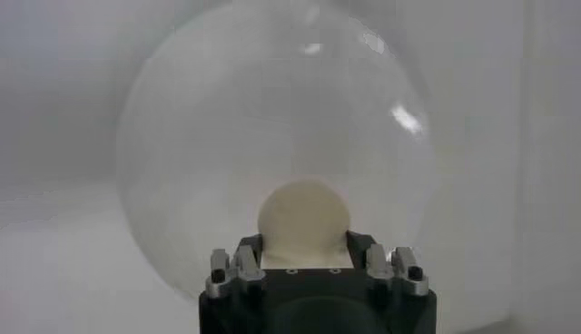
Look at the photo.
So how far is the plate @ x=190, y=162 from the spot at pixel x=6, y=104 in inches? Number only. 6.1
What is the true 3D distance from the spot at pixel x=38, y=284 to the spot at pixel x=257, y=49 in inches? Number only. 11.7
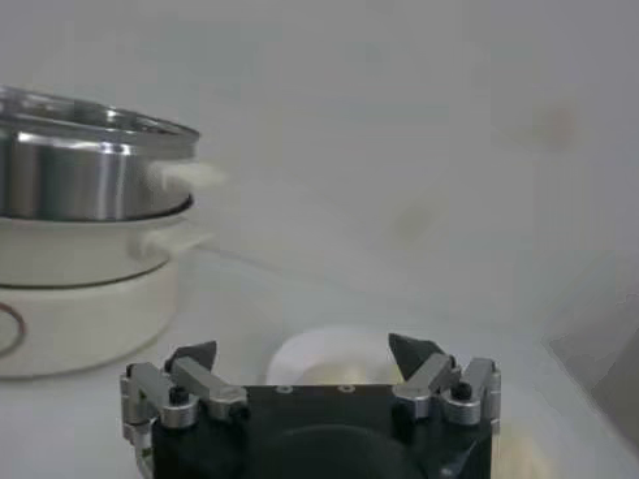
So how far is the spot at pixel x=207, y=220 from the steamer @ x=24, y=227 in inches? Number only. 17.2
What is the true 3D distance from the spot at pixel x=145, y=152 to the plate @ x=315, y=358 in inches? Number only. 11.0
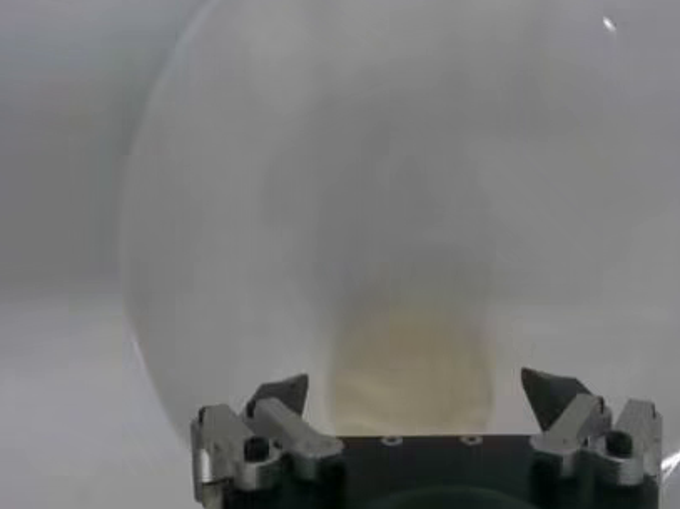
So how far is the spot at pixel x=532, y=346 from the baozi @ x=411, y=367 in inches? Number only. 2.6
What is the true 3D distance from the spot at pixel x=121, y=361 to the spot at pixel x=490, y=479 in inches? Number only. 7.2
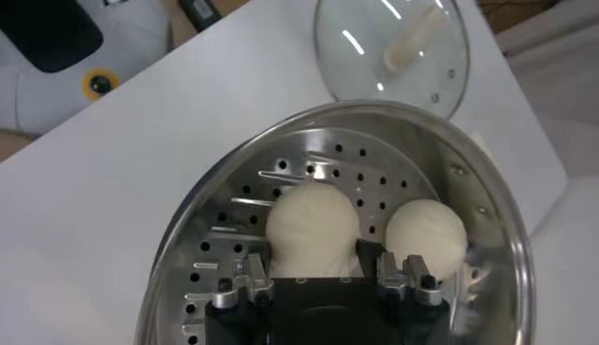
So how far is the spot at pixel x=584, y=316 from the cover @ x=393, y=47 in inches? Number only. 17.8
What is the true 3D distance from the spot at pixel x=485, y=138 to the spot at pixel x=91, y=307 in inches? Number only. 24.3
